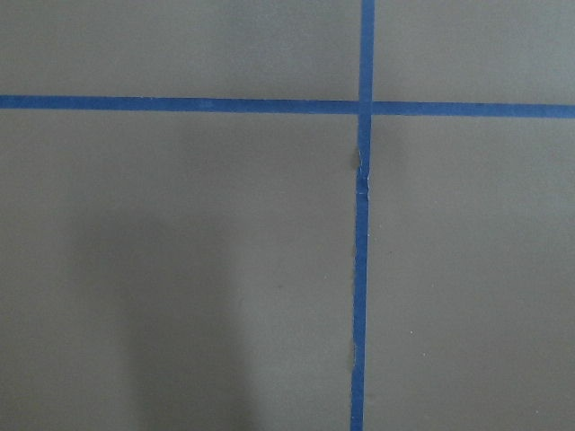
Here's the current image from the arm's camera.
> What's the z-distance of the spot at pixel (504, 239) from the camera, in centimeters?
approximately 32.4 cm
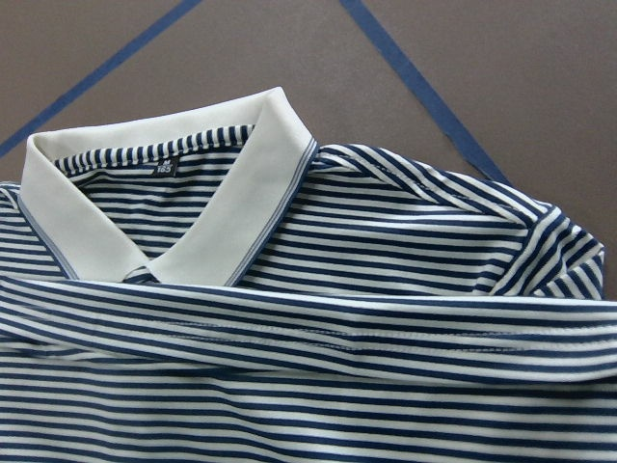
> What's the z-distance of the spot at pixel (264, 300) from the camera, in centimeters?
approximately 22.3 cm
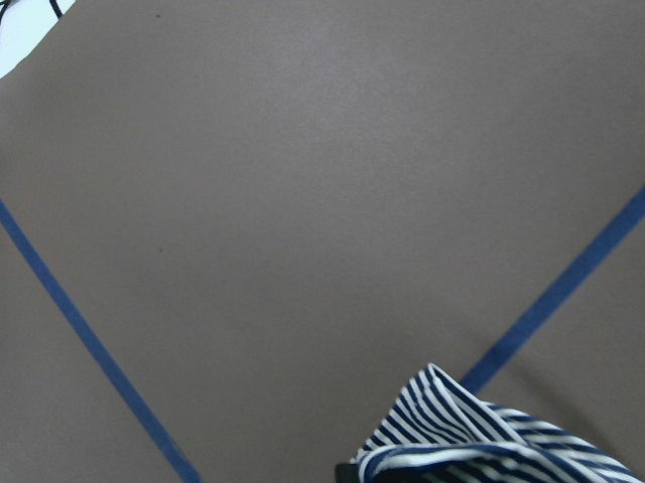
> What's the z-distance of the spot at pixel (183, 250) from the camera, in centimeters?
approximately 29.5 cm
